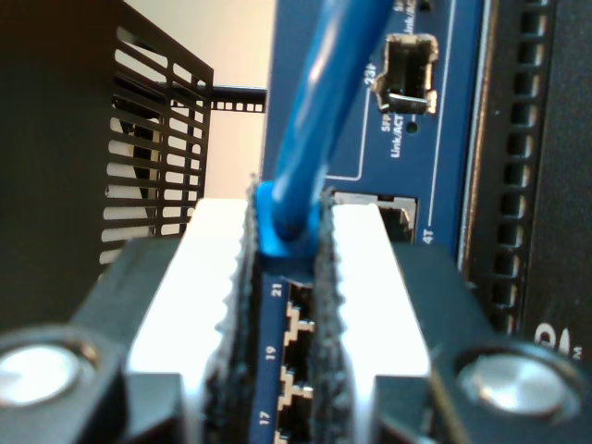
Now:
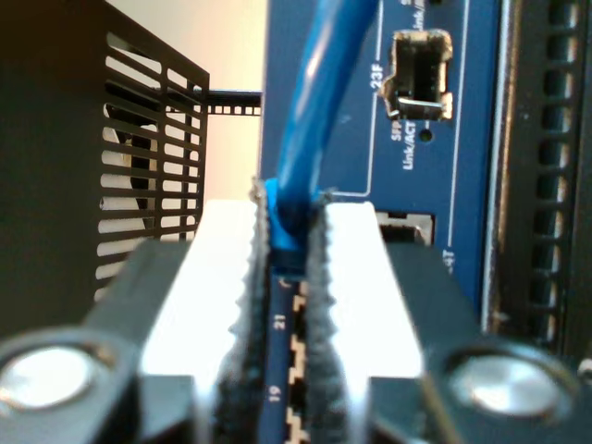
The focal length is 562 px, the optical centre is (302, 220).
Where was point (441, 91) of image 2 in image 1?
[427, 88]
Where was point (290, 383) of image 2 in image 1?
[285, 345]
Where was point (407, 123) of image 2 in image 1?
[396, 116]
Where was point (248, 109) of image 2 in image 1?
[249, 106]
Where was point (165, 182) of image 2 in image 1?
[167, 173]
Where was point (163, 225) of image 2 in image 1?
[164, 215]
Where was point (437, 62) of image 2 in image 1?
[424, 63]
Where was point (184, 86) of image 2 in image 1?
[189, 81]
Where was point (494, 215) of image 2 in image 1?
[468, 198]
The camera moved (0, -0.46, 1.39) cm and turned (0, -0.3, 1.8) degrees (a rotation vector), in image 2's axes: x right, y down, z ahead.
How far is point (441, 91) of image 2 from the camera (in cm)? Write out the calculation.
Same point in image 1: (427, 88)
Lens distortion: small
Without the rotation = (427, 88) rotated by (0, 0.3, -1.8) degrees = (426, 84)
Parallax in x = 426 - 441 = -15 px
Pixels from centre = 426 - 302 = 124 px
Depth = (focal length * move right - pixels from centre * move ahead) / parallax = (562 * 0 - 124 * 1.39) / (-15) = (0 - 172.36) / (-15) = -172.36 / (-15) = 11.5 cm
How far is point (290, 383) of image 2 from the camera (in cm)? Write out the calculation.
Same point in image 1: (285, 345)
Lens distortion: small
Without the rotation = (285, 345) rotated by (0, 0.3, -1.8) degrees = (292, 345)
Parallax in y = 345 - 383 = -38 px
Pixels from centre = 345 - 220 = 125 px
Depth = (focal length * move down - pixels from centre * move ahead) / parallax = (562 * (-0.46) - 125 * 1.39) / (-38) = (-258.52 - 173.75) / (-38) = -432.27 / (-38) = 11.4 cm
